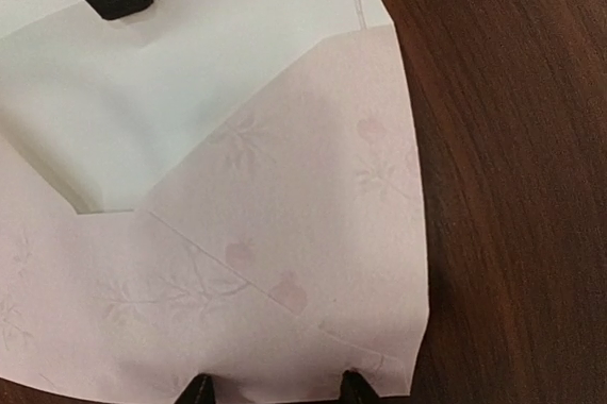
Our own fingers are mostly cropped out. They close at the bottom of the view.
Before grasping the paper at 262,268, what lateral and vertical alignment move is needed (centimeters)? Round it.
Left 0 cm, then up 3 cm
What is the forward (approach-axis) distance from the jaw tips to the paper at 262,268 (centimeters)? Round it.
2 cm
